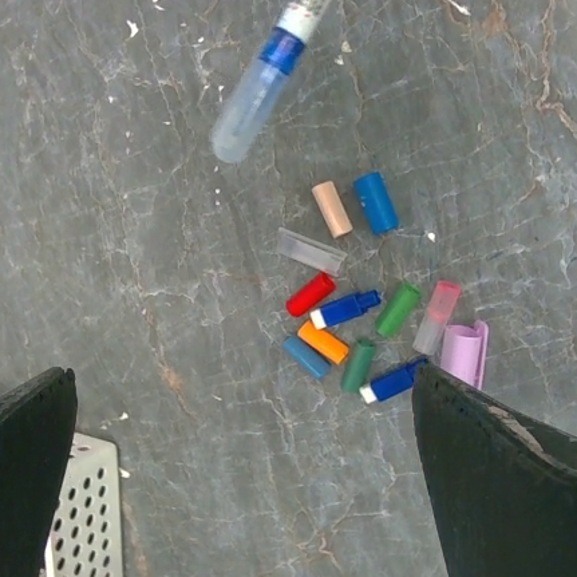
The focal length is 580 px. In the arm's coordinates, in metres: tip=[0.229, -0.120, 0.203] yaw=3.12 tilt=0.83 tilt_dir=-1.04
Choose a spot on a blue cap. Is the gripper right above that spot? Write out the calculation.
Blue cap: pixel (376, 205)
Going straight down, the gripper lands at: (421, 276)
Gap right in the picture ≈ -0.021 m
Gap up in the picture ≈ 0.039 m
Picture right, in the arm's axes = (cos(yaw), sin(yaw)) = (cos(3.12), sin(3.12)) = (-1.000, 0.022)
Picture up, in the arm's axes = (-sin(yaw), cos(yaw)) = (-0.022, -1.000)
Move = gap right * picture right + gap up * picture up = -0.021 * (-1.000, 0.022) + 0.039 * (-0.022, -1.000) = (0.020, -0.039) m
New position = tip + move = (0.229, -0.120) + (0.020, -0.039) = (0.249, -0.159) m
Distance to move = sqrt(0.020^2 + (-0.039)^2) = 0.044 m
Lined up (within 0.02 m)? 0.044 >= 0.02, so no
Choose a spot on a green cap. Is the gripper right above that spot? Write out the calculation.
Green cap: pixel (404, 301)
Going straight down, the gripper lands at: (421, 276)
Gap right in the picture ≈ -0.006 m
Gap up in the picture ≈ -0.012 m
Picture right, in the arm's axes = (cos(yaw), sin(yaw)) = (cos(3.12), sin(3.12)) = (-1.000, 0.022)
Picture up, in the arm's axes = (-sin(yaw), cos(yaw)) = (-0.022, -1.000)
Move = gap right * picture right + gap up * picture up = -0.006 * (-1.000, 0.022) + (-0.012) * (-0.022, -1.000) = (0.006, 0.012) m
New position = tip + move = (0.229, -0.120) + (0.006, 0.012) = (0.235, -0.108) m
Distance to move = sqrt(0.006^2 + 0.012^2) = 0.013 m
Lined up (within 0.02 m)? 0.013 < 0.02, so yes
